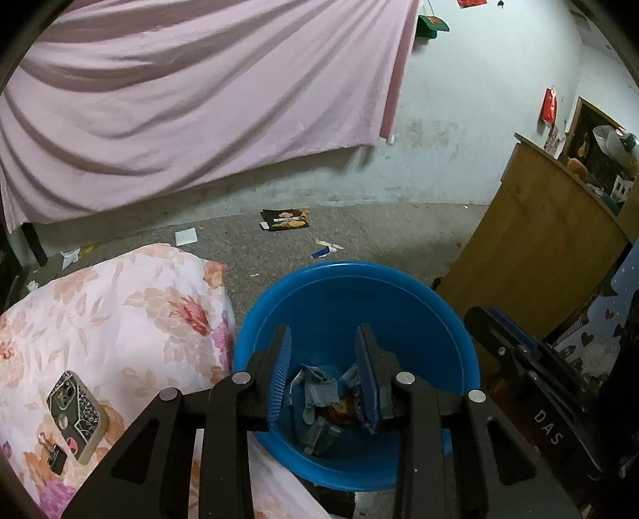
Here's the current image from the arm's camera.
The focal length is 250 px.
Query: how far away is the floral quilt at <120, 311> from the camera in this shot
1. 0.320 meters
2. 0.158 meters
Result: 2. 0.158 meters
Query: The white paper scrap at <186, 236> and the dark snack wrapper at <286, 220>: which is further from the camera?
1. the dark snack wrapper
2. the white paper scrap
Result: 1. the dark snack wrapper
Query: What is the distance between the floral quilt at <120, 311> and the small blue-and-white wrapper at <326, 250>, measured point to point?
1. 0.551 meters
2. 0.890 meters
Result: 2. 0.890 meters
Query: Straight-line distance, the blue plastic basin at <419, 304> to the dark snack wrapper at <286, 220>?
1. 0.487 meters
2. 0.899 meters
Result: 2. 0.899 meters
